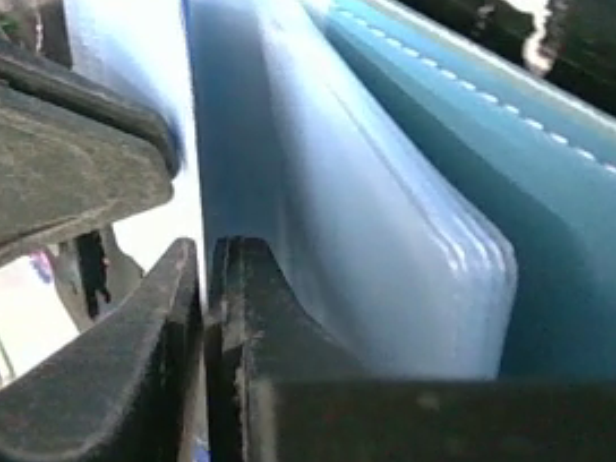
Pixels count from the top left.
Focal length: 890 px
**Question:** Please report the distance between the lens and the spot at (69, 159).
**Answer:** Roughly 15.6 centimeters

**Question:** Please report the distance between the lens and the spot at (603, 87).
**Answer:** Roughly 8.4 centimeters

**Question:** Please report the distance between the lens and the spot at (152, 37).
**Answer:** Roughly 15.5 centimeters

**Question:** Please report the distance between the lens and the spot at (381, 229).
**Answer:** Roughly 11.3 centimeters

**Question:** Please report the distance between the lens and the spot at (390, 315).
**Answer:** Roughly 11.7 centimeters

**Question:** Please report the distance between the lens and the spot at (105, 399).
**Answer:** Roughly 7.9 centimeters

